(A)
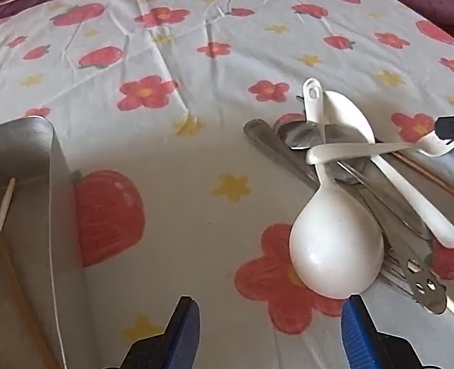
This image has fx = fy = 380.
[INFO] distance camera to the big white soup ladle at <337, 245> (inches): 7
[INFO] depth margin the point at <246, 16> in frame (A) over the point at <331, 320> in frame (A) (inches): 10
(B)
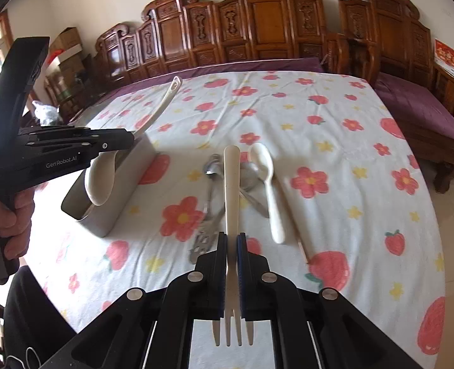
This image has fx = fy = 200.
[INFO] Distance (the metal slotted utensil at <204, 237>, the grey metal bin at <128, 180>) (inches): 7
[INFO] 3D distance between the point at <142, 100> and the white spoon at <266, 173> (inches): 24
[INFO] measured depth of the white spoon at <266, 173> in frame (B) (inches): 11
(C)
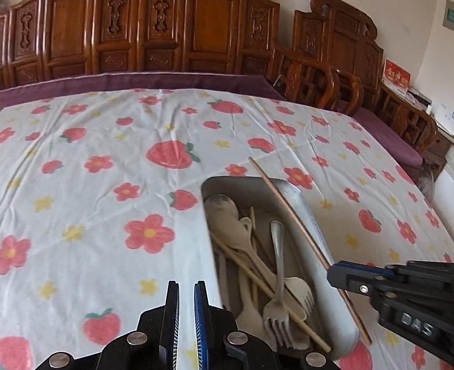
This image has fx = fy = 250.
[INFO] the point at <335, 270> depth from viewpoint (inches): 7
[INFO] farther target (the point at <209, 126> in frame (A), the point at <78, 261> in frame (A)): point at <209, 126> in frame (A)
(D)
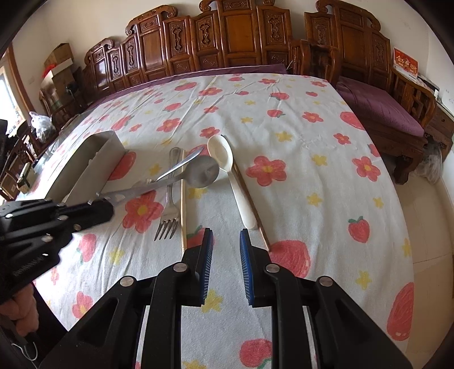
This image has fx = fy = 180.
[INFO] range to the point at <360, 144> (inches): 10
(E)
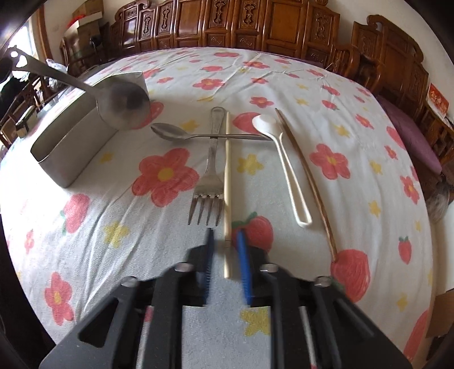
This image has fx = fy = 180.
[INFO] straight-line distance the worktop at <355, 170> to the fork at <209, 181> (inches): 7
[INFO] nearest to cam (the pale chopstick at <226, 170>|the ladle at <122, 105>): pale chopstick
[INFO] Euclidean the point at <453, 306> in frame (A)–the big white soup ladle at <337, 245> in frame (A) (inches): 3
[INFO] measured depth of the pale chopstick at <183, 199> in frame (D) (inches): 9
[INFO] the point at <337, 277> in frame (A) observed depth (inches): 7
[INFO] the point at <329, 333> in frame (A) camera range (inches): 7
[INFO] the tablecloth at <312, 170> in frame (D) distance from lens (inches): 9
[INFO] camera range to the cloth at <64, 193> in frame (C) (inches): 11
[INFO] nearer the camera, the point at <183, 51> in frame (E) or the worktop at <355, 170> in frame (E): worktop at <355, 170> in frame (E)
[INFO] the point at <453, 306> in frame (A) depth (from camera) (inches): 7
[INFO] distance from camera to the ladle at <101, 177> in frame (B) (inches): 7
